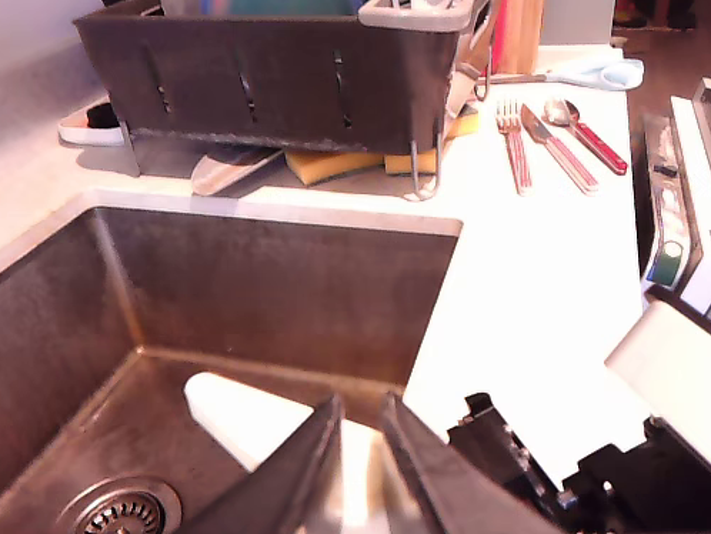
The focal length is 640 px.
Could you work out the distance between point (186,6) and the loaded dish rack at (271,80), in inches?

~6.1 in

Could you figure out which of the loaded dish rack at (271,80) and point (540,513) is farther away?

the loaded dish rack at (271,80)

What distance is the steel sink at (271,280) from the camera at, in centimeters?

~65.6 cm

